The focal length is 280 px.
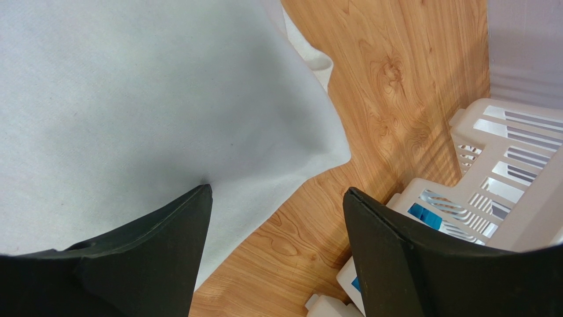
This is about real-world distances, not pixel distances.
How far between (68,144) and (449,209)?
1.086ft

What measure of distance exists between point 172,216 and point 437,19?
0.303 m

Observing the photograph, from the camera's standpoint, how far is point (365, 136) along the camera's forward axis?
0.283 metres

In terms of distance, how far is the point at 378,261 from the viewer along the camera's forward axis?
0.097 meters

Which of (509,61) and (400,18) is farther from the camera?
(509,61)

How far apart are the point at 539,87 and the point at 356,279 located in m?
0.325

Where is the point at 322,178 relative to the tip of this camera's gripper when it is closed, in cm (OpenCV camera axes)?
(4.3, 0.3, 12.2)

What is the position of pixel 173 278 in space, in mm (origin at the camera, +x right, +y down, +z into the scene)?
(-36, 41, 97)

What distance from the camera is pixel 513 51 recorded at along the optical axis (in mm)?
331

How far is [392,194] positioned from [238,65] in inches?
11.45

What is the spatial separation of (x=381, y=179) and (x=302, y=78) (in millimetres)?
222

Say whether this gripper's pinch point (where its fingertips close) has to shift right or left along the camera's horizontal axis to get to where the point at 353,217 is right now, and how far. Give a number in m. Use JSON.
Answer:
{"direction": "right", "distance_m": 0.035}

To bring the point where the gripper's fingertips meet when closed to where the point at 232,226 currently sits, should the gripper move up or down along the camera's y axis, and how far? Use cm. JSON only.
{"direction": "down", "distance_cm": 2.5}

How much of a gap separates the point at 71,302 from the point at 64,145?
0.246 feet

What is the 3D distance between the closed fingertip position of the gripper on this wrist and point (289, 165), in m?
0.031

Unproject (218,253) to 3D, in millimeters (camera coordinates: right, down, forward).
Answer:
(-36, 59, 173)

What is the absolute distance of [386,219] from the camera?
96mm

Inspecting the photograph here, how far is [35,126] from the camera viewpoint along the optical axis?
3.99 inches

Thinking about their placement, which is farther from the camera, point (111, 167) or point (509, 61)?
point (509, 61)

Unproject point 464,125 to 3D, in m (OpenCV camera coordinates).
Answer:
(0.214, -0.037, 0.322)

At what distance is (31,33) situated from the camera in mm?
93

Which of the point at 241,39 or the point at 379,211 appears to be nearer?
the point at 379,211

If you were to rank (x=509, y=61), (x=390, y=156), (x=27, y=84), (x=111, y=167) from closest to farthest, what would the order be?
(x=27, y=84), (x=111, y=167), (x=390, y=156), (x=509, y=61)

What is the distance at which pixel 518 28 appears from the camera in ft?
1.011

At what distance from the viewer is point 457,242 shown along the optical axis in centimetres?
7.5

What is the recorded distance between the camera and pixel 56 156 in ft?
0.353

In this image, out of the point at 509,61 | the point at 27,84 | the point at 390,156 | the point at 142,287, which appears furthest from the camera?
the point at 509,61
